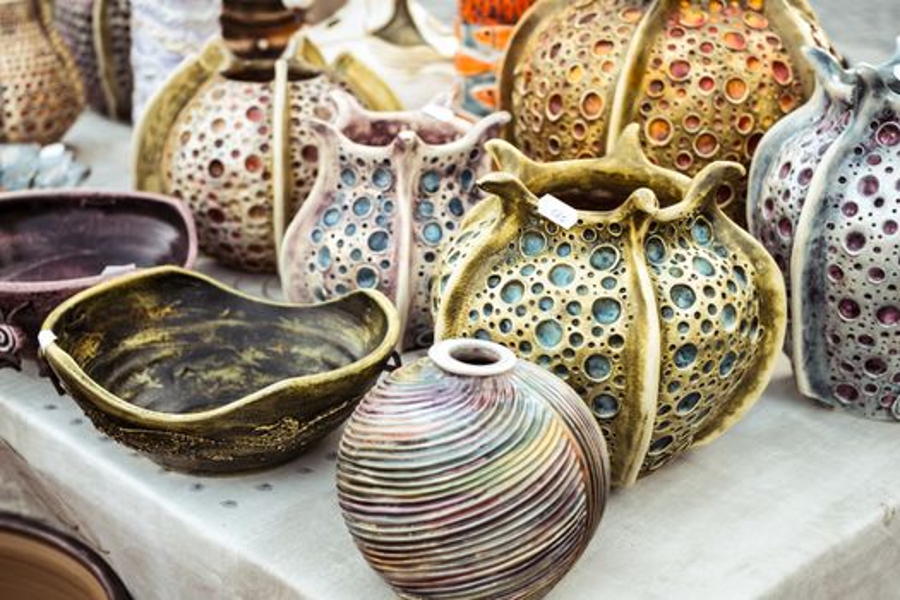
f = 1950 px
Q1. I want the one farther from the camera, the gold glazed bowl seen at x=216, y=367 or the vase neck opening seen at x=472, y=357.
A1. The gold glazed bowl

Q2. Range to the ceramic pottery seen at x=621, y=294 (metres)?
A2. 1.12 m

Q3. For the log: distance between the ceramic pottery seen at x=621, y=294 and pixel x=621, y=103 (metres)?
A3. 0.26 m

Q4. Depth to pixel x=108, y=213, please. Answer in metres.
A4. 1.47 m

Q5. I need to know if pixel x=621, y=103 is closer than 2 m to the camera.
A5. Yes

